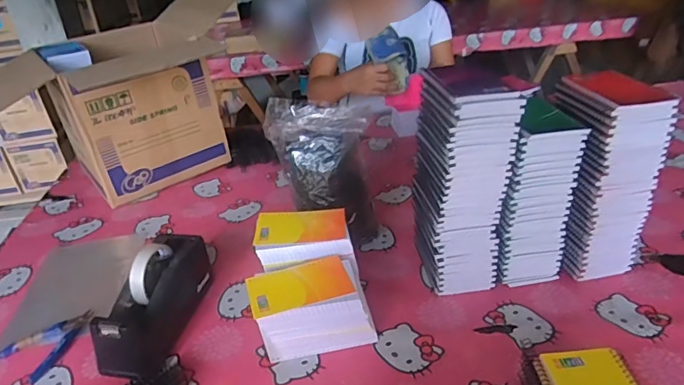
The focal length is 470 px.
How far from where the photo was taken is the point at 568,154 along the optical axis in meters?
0.630

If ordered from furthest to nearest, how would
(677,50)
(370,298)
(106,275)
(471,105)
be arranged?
(677,50), (106,275), (370,298), (471,105)

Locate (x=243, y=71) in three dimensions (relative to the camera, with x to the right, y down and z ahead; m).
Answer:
(-0.469, -0.574, 2.246)

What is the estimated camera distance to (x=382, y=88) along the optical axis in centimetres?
114.9

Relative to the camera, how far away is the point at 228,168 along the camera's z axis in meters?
1.140

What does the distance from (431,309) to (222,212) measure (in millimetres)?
487

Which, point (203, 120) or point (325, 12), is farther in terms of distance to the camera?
point (325, 12)

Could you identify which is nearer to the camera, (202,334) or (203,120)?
(202,334)

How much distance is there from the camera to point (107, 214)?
3.258ft

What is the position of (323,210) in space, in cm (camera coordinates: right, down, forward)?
(-2.9, 2.8, 73.8)

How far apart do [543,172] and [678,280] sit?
0.313m

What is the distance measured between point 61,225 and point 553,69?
2489 millimetres

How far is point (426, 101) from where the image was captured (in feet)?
2.115

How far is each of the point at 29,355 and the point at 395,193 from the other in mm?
681

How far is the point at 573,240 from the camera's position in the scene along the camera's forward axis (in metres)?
0.712

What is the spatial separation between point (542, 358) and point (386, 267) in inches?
12.21

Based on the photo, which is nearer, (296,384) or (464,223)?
(296,384)

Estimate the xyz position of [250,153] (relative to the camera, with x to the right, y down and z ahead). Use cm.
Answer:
(-22.4, -9.5, 115.5)

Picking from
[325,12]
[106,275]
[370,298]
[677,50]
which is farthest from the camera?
[677,50]

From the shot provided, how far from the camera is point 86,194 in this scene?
3.549ft

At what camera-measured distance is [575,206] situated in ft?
2.230

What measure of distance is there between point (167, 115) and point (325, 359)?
2.112 ft

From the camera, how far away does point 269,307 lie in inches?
23.18
